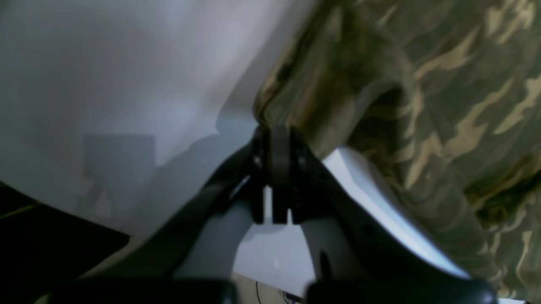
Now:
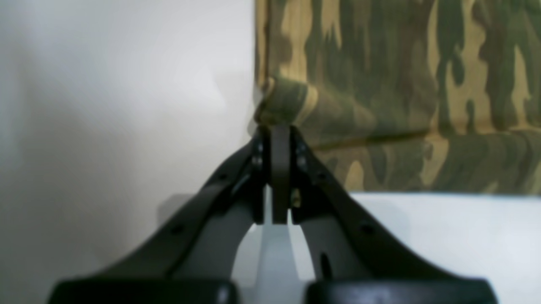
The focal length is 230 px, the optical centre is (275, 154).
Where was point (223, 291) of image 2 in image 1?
on the gripper
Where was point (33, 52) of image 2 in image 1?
out of view
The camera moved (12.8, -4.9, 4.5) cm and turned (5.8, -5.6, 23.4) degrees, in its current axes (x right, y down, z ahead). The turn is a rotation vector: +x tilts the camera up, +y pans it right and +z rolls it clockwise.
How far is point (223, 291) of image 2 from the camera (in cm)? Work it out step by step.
Same point in image 1: it moves with the camera, so can't triangulate
Depth by eye ~ 3.8 cm
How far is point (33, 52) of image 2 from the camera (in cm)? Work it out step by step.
Same point in image 1: out of view, so can't triangulate
Depth by eye ~ 13.8 cm
